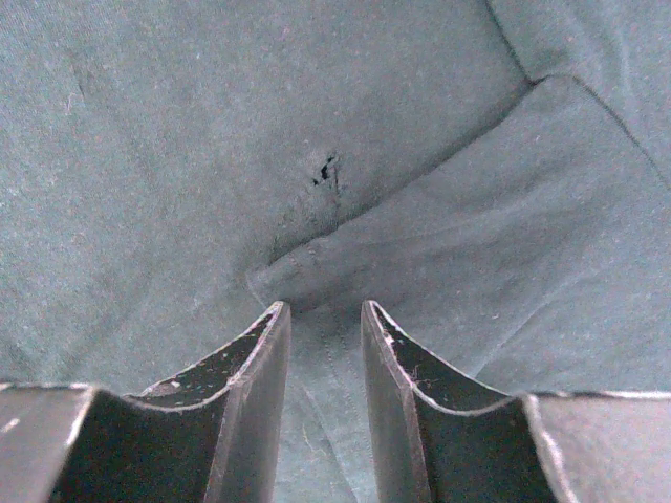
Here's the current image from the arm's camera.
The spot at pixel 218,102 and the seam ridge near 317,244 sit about 54 mm from each other.
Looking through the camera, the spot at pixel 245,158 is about 127 mm away.
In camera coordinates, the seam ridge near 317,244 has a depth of 140 mm.
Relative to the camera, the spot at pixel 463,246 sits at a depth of 147 mm.
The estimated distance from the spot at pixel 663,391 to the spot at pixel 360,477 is 148 mm.
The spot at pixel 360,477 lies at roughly 201 mm from the camera.
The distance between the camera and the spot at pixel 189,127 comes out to 121 mm.
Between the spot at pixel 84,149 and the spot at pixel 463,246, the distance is 126 mm.
